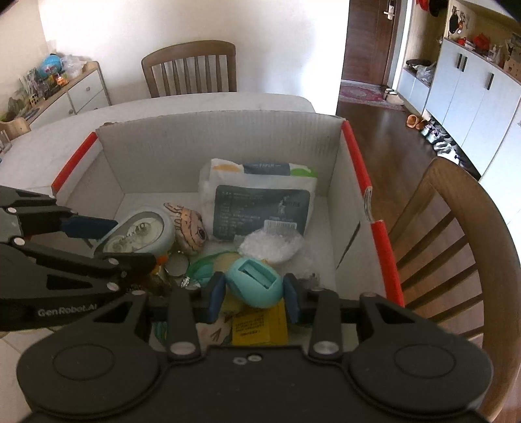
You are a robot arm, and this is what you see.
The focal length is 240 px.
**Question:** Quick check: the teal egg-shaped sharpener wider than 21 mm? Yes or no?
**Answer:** Yes.

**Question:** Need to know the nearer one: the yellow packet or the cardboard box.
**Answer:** The yellow packet.

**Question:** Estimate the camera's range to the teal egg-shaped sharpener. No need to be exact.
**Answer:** About 135 mm.

